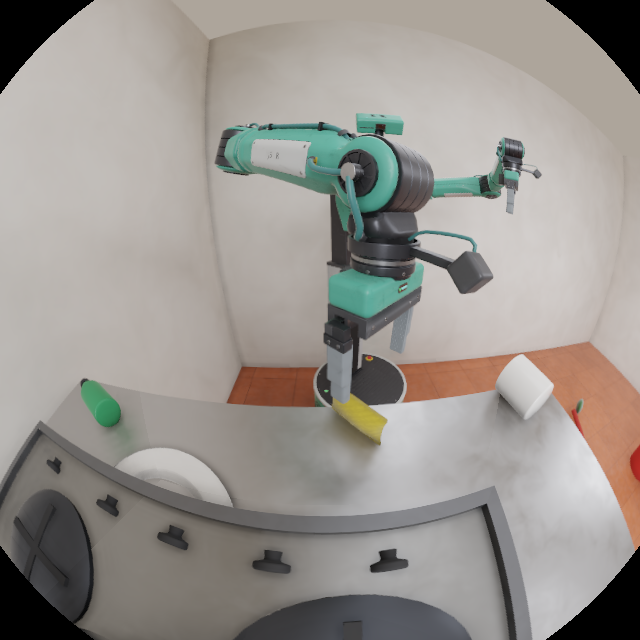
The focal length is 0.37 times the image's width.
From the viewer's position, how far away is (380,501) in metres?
0.237

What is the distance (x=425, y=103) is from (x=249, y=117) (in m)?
1.118

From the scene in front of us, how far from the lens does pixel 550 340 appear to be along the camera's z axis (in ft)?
5.847

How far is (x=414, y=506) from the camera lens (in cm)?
22.2

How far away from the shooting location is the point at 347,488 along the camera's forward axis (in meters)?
0.259

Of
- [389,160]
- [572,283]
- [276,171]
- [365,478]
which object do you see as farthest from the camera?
[572,283]

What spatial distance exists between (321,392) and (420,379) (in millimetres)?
890

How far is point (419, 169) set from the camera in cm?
15.1

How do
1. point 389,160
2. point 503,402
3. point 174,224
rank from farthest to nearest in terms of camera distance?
1. point 174,224
2. point 503,402
3. point 389,160

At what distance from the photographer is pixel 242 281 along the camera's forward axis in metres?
1.579

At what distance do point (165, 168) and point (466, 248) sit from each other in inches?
75.06

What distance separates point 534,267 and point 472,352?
986 millimetres

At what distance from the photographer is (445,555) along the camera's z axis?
13.5 centimetres

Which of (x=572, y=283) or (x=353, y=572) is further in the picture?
(x=572, y=283)

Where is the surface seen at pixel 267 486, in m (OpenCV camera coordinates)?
(-0.072, 0.228, 0.262)

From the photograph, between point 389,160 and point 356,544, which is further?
point 356,544

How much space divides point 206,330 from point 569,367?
11.394ft

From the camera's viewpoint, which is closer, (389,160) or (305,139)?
(389,160)

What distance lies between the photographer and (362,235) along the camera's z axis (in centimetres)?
18.1

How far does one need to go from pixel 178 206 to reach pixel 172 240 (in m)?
0.197

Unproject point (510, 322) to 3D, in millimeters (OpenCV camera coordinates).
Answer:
(1761, 23, 1686)

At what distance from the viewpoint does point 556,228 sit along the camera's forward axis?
47.95 inches

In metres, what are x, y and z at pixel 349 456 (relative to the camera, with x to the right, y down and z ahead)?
(0.043, 0.200, 0.305)
